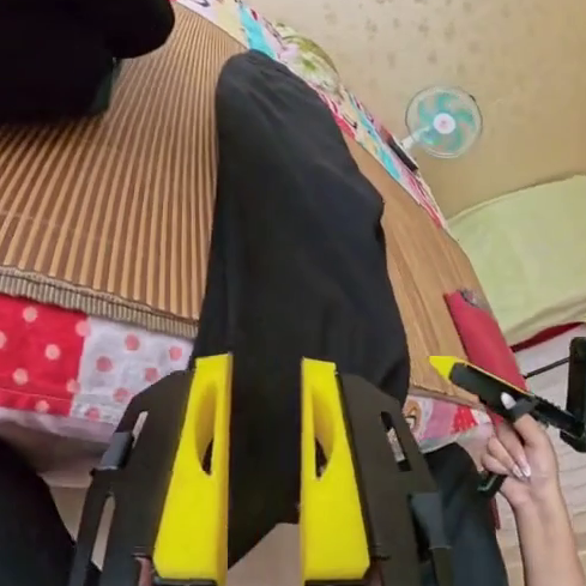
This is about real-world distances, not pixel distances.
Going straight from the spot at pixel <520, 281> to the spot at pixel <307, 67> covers 1.81 meters.
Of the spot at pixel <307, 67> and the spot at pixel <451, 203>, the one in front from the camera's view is the spot at pixel <307, 67>.
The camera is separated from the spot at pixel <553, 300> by 1.83 meters.
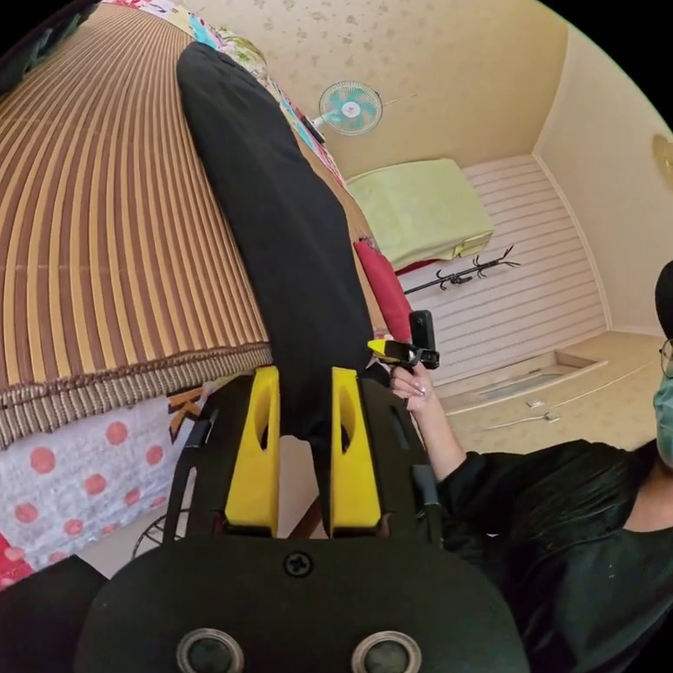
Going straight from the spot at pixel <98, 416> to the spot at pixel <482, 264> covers 2.70 meters.
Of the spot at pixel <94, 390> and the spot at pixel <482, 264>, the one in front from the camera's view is the spot at pixel <94, 390>.
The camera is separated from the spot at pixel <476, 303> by 2.39 meters.
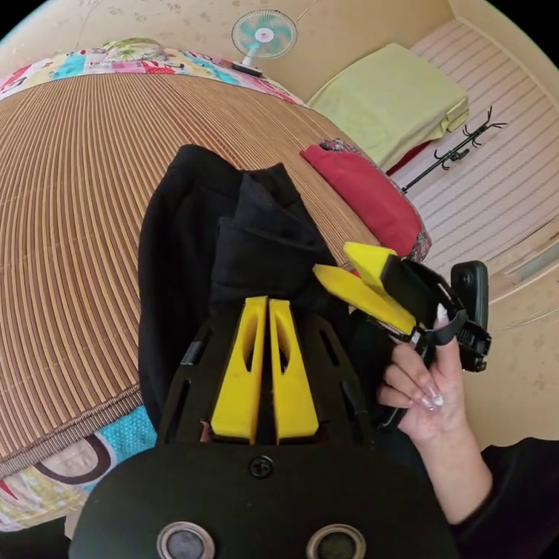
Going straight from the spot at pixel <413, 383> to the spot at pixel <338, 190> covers 0.46 meters.
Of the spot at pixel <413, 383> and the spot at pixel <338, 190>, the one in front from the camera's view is the spot at pixel <413, 383>.
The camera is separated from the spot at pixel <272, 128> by 0.49 meters.
